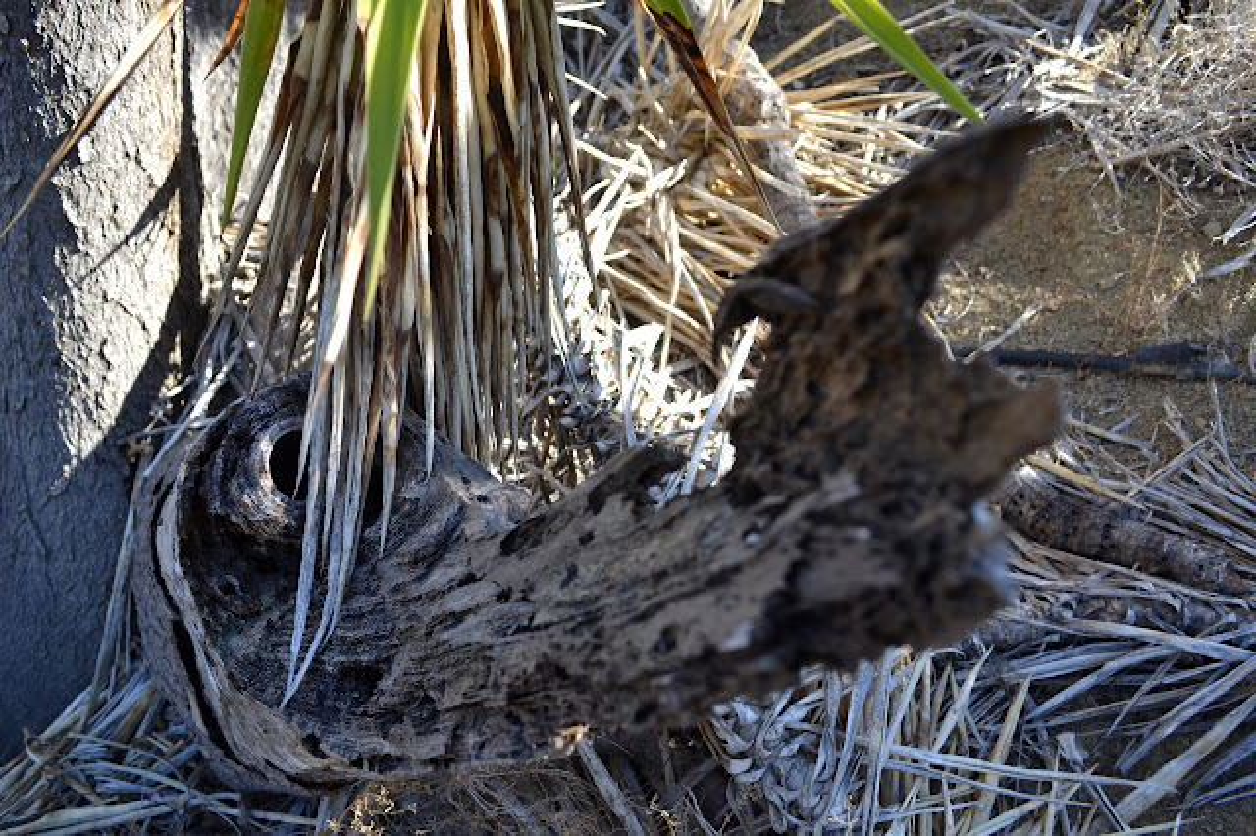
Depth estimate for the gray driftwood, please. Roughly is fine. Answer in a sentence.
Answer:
The photo places the gray driftwood at a depth of 112 centimetres.
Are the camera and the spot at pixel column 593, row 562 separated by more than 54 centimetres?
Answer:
yes
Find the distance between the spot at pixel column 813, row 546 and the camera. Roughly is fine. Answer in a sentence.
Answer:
The spot at pixel column 813, row 546 appears at a camera distance of 96 centimetres.
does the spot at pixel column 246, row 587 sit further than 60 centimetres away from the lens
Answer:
yes
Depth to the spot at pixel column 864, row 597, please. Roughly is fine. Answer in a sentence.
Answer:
The scene depth at the spot at pixel column 864, row 597 is 93 centimetres.
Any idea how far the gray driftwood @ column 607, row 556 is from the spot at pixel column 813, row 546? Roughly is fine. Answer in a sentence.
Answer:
The straight-line distance between the gray driftwood @ column 607, row 556 and the spot at pixel column 813, row 546 is 21 centimetres.
